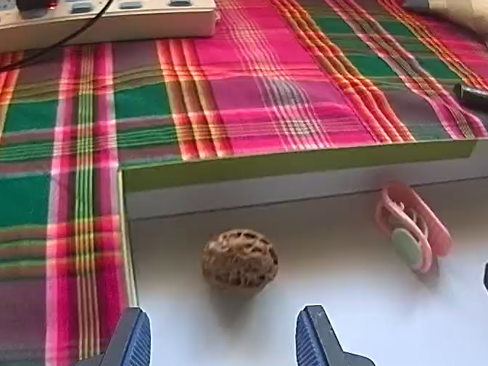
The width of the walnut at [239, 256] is 3.1 centimeters.
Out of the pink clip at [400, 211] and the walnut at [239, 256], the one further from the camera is the pink clip.
